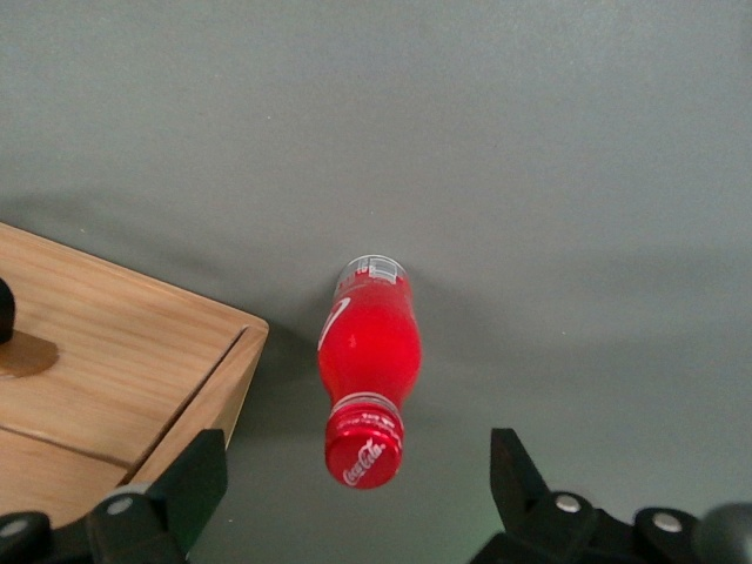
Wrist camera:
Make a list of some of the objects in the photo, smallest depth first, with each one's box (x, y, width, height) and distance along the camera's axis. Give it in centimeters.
1. red Coca-Cola bottle: [318, 255, 103, 234]; 20.6 cm
2. wooden box: [0, 224, 268, 302]; 21.2 cm

